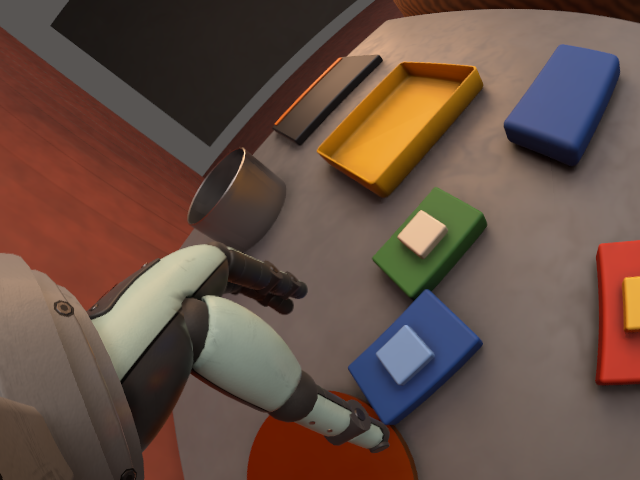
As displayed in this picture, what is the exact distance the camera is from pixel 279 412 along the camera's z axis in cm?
8.0

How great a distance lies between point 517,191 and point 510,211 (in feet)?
0.069

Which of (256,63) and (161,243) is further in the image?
(256,63)

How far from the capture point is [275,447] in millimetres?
235

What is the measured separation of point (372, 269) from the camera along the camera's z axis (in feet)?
0.930

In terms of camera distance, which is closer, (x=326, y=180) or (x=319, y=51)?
(x=326, y=180)

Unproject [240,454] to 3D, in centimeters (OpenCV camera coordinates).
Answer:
(-8.8, 23.7, 26.4)

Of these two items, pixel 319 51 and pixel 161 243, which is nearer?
pixel 161 243

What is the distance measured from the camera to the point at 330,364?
25.9cm

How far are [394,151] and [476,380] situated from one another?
0.267 meters

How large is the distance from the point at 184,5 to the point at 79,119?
4.569m

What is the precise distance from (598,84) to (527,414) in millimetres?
281

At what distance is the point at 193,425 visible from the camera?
0.338 m

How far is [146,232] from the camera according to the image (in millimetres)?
892

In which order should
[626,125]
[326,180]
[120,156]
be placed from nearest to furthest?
1. [626,125]
2. [326,180]
3. [120,156]

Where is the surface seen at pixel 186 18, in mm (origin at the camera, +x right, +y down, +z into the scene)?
(-2345, -3891, 3883)

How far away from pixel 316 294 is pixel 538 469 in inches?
10.31

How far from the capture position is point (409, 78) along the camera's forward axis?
15.89 inches

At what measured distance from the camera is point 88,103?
51.64 inches

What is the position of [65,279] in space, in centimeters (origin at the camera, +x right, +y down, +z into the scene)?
(-53.4, 8.3, 46.5)

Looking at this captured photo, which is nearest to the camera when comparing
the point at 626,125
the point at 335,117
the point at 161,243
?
the point at 626,125

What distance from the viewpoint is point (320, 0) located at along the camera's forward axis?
4.586 metres

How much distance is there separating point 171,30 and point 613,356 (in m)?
5.994
